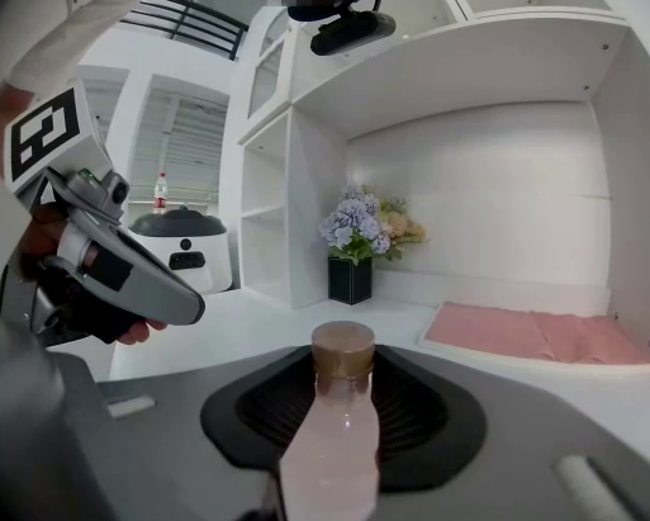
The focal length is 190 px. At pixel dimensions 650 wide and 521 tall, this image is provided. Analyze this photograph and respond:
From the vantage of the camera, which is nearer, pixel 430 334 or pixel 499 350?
pixel 499 350

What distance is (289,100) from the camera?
44.7cm

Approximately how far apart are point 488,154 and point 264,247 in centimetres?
79.2

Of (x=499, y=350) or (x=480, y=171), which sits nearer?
(x=499, y=350)

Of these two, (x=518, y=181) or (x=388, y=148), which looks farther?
(x=388, y=148)

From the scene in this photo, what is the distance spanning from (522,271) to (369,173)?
54.3cm

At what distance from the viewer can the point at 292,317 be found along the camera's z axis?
0.451m

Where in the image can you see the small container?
(333, 460)

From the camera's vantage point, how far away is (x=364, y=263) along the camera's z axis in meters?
0.528

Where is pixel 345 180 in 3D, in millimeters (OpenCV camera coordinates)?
(63, -266, 604)

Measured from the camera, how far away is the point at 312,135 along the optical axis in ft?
1.671

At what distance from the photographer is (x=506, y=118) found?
297 mm

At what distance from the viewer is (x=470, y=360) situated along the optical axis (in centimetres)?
22.0

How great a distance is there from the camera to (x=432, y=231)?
1.584 ft

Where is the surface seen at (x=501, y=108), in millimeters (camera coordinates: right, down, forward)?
(458, -416, 297)

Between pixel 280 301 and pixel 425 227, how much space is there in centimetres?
46.9

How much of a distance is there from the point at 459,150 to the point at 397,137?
200 mm

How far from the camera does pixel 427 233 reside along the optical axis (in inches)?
19.41
